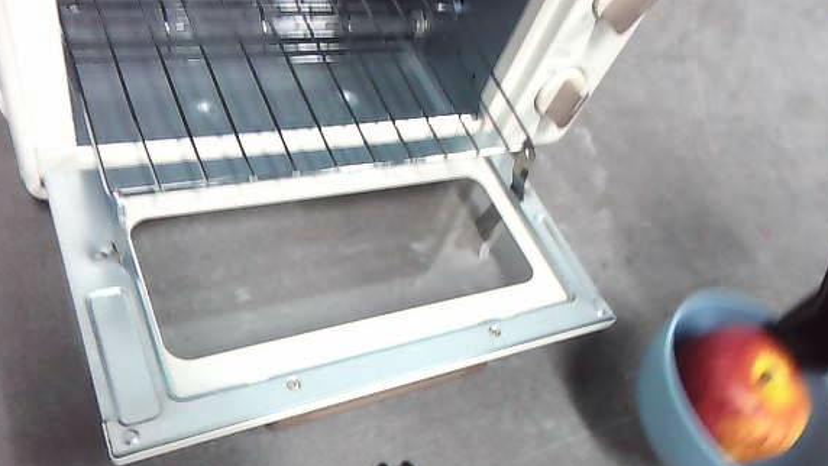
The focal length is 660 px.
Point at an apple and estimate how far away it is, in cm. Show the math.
Pixel: (743, 382)
Edges: (719, 329), (777, 455)
Size in pixels = √((777 − 719)² + (455 − 329)²) = 139 px
Actual size ≈ 7.9 cm
Depth = focal length × actual size ÷ size in pixels = 660 × 7.9 ÷ 139 = 37.5 cm
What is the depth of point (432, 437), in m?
0.378
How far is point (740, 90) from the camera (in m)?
0.684
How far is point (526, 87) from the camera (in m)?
0.440
